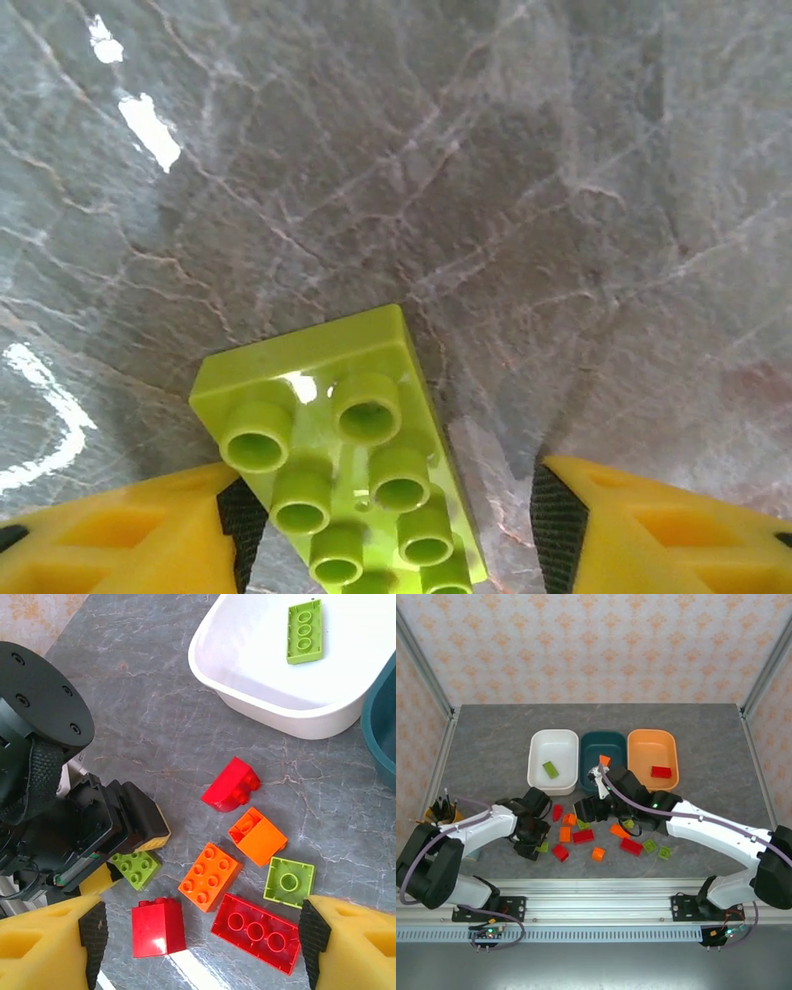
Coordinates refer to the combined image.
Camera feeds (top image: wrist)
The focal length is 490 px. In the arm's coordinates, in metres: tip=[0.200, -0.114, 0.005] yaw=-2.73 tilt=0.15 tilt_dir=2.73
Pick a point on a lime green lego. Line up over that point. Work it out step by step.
Lime green lego: pixel (358, 470)
Spot straight below the gripper: (396, 478)
Offset right in the image ~ -0.006 m
Offset up in the image ~ 0.016 m
Image right, in the arm's axes = (cos(yaw), sin(yaw)) = (cos(-2.73), sin(-2.73)) = (-0.916, -0.400)
Image up, in the arm's axes = (-sin(yaw), cos(yaw)) = (0.400, -0.916)
Move = offset right * image right + offset up * image up = -0.006 * (-0.916, -0.400) + 0.016 * (0.400, -0.916) = (0.012, -0.012) m
Goal = tip + move = (0.200, -0.114) + (0.012, -0.012) = (0.212, -0.126) m
Distance to move = sqrt(0.012**2 + (-0.012)**2) = 0.017 m
Lined up before moving (within 0.02 m)? 0.017 < 0.02, so yes
